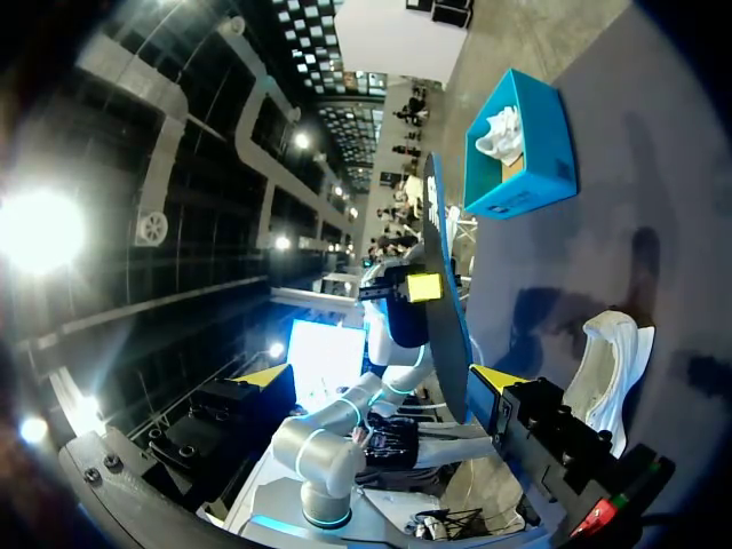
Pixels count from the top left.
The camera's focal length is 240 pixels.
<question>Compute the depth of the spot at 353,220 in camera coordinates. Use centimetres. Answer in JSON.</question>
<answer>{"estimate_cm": 739.6}</answer>
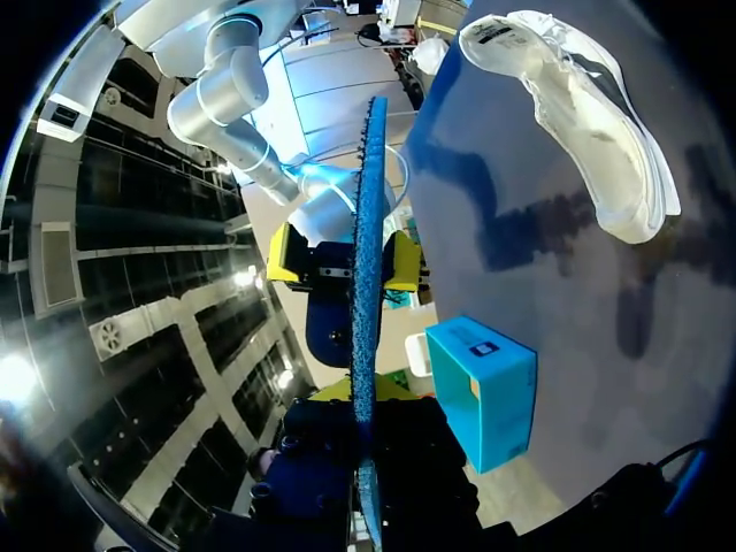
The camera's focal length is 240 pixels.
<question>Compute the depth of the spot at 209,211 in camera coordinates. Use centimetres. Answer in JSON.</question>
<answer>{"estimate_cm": 527.6}</answer>
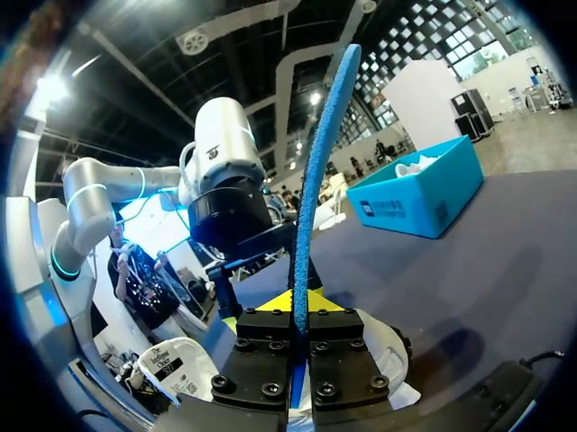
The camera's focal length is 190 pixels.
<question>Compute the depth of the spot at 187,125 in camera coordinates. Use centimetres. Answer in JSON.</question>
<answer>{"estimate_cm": 445.4}</answer>
